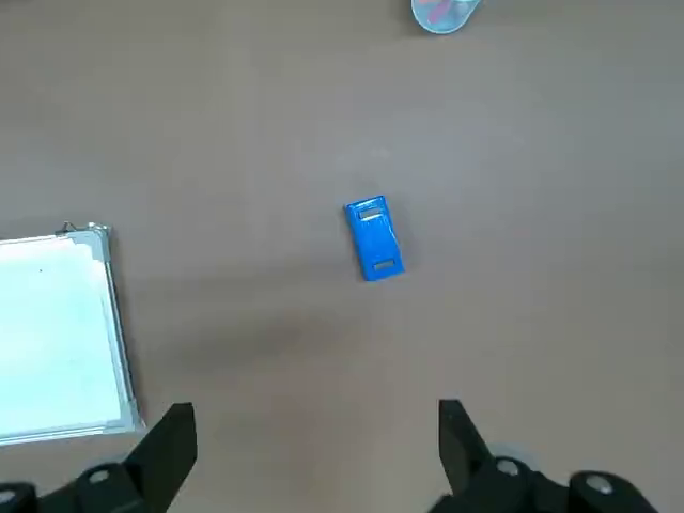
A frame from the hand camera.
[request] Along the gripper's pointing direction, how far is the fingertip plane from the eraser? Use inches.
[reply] 15.8 inches
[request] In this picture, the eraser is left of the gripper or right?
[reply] Right
